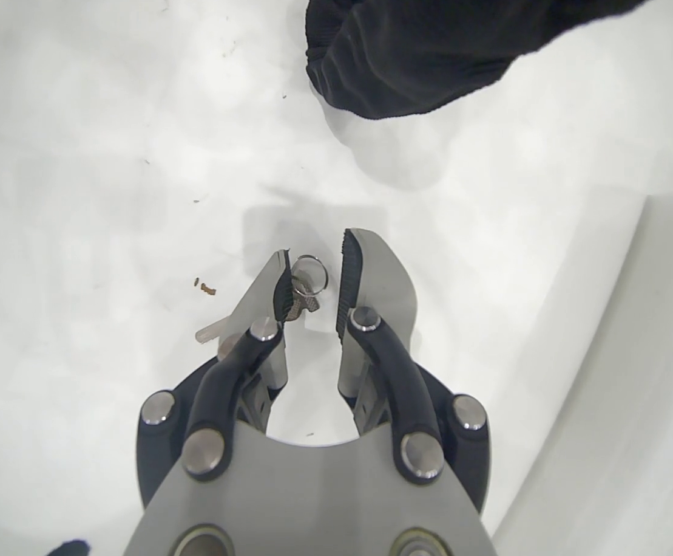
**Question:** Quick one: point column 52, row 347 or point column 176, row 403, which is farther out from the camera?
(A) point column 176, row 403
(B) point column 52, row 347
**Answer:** B

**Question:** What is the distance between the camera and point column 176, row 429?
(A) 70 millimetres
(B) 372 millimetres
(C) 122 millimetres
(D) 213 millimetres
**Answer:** A

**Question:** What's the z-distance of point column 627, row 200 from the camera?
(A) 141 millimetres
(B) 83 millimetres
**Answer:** A

